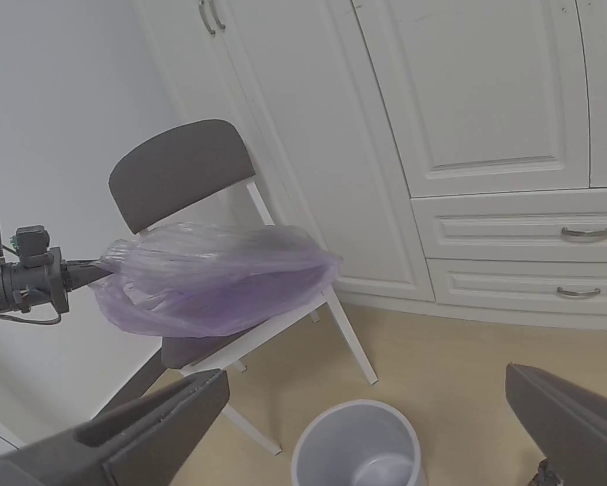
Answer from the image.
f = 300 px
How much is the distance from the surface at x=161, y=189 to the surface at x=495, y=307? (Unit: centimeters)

97 cm

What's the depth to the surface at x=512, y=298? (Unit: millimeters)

676 mm

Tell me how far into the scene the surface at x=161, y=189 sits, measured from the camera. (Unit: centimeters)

79 cm

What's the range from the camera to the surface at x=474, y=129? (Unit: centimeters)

50 cm

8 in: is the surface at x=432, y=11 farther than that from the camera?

Yep

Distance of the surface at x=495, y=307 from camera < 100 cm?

Yep

